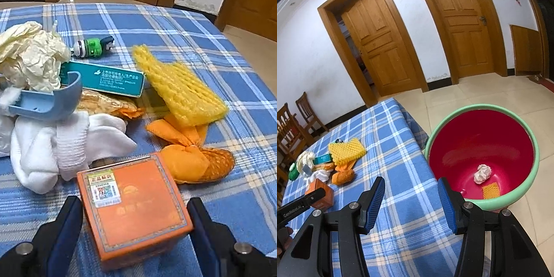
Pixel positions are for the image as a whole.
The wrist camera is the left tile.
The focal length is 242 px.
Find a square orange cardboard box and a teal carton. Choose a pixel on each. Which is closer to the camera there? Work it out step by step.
Square orange cardboard box: pixel (135, 210), depth ≈ 10.2 cm
Teal carton: pixel (108, 78), depth ≈ 17.3 cm
Depths: 10.2 < 17.3
Closer: square orange cardboard box
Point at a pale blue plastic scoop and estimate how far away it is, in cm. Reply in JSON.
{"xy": [46, 104], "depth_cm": 13.4}
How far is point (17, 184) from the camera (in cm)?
15.0
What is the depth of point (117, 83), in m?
0.174
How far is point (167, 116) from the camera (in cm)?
18.6
